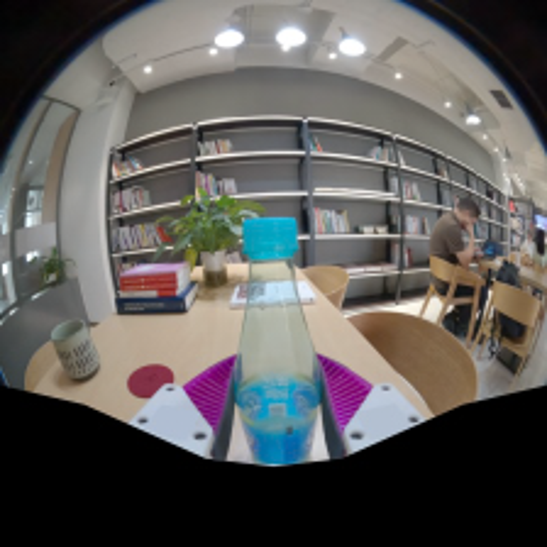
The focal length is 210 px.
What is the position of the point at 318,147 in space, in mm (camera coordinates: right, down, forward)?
(455, -1283, 1890)

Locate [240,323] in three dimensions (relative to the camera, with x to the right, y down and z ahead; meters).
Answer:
(-0.079, 0.119, 0.490)

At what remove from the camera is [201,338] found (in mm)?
421

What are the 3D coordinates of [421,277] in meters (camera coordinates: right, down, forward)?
(2.145, 0.064, 2.580)

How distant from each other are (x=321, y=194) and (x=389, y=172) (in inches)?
43.70

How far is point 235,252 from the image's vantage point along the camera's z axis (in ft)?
6.382

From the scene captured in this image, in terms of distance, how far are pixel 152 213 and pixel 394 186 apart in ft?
9.178

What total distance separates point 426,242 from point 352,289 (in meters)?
1.376

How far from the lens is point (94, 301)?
1.814 meters

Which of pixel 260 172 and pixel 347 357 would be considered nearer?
pixel 347 357

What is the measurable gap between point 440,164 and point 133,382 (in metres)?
3.912

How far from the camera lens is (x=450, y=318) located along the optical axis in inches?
51.89

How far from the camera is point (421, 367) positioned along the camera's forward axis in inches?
15.49

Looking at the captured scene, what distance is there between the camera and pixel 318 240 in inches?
90.44

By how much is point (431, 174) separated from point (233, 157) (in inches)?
95.15

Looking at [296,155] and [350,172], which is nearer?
[296,155]

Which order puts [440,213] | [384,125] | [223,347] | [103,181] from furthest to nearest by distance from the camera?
[440,213] → [384,125] → [103,181] → [223,347]

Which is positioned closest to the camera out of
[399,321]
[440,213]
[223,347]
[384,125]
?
[223,347]

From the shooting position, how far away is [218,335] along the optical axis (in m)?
0.435

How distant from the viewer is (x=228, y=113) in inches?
73.43

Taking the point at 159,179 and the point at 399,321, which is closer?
the point at 399,321

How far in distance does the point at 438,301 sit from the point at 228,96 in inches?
141.98

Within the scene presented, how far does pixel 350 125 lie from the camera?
1770 millimetres
